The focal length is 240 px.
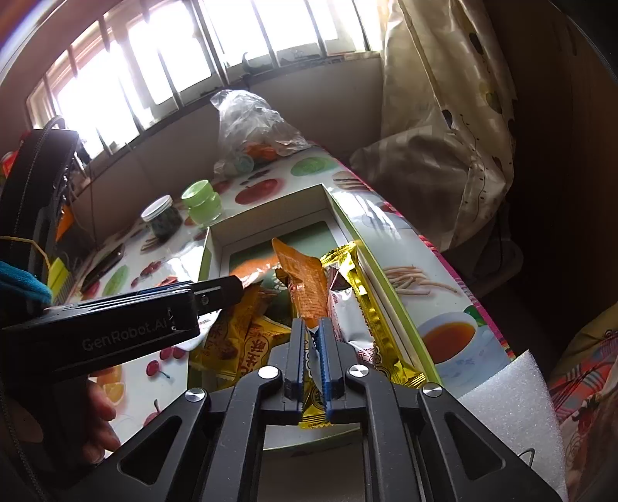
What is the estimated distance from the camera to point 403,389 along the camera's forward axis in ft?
0.230

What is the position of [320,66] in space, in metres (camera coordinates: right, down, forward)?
(0.034, -0.532, 0.481)

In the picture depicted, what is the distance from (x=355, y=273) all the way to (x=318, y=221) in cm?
11.5

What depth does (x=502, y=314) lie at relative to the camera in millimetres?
515

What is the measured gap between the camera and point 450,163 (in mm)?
441

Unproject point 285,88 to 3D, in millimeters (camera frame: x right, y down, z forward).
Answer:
(-61, -463, 506)

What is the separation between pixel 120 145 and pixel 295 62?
0.562 meters

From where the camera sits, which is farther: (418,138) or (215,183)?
(215,183)

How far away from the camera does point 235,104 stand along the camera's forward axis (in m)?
0.391

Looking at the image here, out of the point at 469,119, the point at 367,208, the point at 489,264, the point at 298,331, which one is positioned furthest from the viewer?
the point at 489,264

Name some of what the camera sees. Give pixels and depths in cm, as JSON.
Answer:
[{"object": "plastic bag", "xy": [251, 115], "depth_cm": 40.2}]

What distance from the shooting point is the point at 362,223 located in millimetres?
252

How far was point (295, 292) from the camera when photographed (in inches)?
6.45

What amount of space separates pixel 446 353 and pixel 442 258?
9.2 centimetres

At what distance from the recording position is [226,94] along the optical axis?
0.396 metres

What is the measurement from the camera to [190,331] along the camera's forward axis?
80 millimetres

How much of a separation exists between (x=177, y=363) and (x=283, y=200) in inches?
8.30

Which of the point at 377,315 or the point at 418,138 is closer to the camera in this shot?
the point at 377,315
